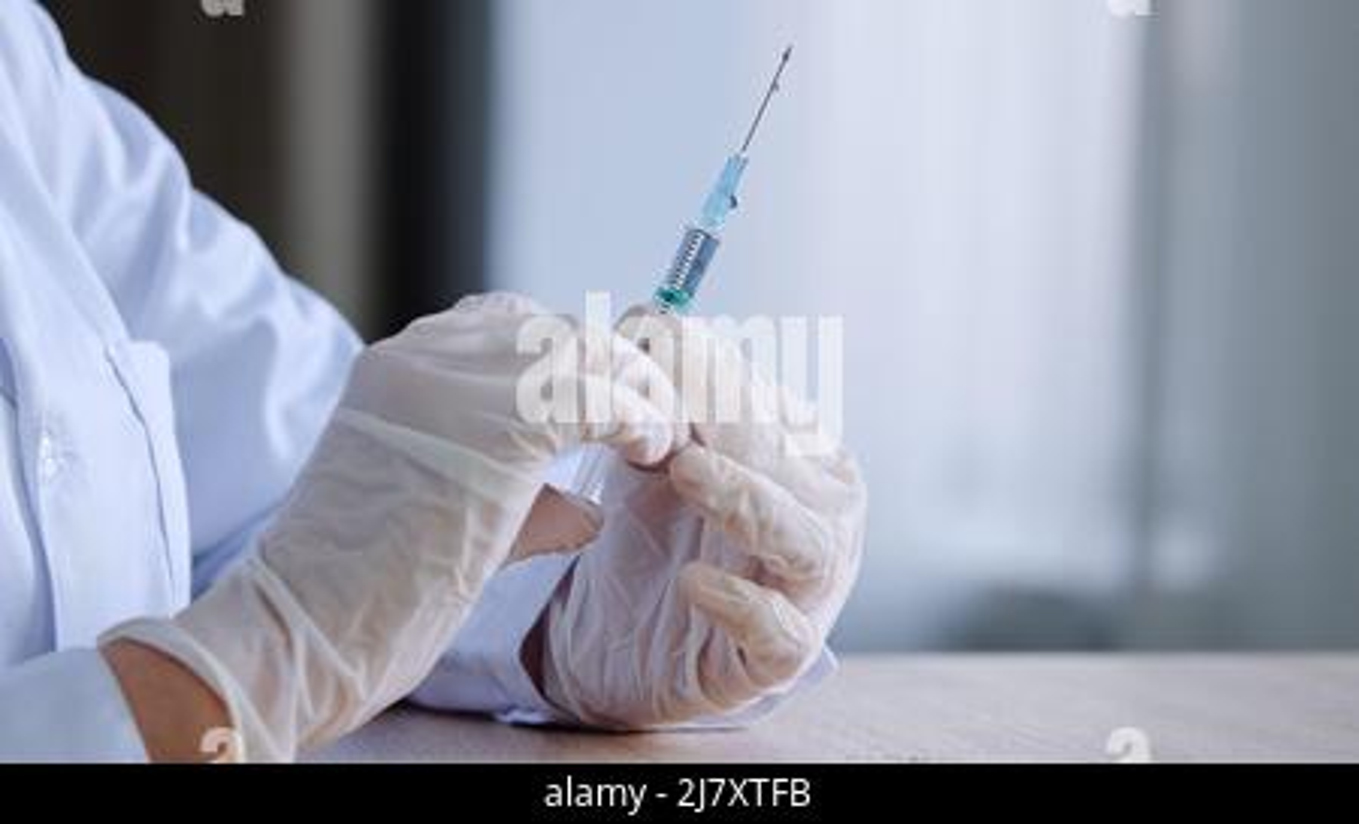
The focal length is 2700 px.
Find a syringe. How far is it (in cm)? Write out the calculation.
Position in the image: (693, 264)
Opposite edges: (584, 493), (789, 46)
Size in the image = sqrt((789 - 584)^2 + (493 - 46)^2) = 492 px
Real size: about 16.2 cm
Depth = focal length * real size / size in the image = 2700 * 16.2 / 492 = 88.9 cm
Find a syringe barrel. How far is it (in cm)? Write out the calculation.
Position in the image: (687, 270)
Opposite edges: (665, 309), (708, 230)
Size in the image = sqrt((708 - 665)^2 + (309 - 230)^2) = 90 px
Real size: about 2.9 cm
Depth = focal length * real size / size in the image = 2700 * 2.9 / 90 = 87.0 cm
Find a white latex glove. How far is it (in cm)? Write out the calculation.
Position in the image: (397, 526)
Opposite edges: (228, 707), (578, 333)
Size in the image = sqrt((578 - 228)^2 + (707 - 333)^2) = 512 px
Real size: about 14.6 cm
Depth = focal length * real size / size in the image = 2700 * 14.6 / 512 = 77.0 cm
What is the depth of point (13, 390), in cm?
96.8
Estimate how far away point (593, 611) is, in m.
0.934
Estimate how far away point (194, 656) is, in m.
0.746
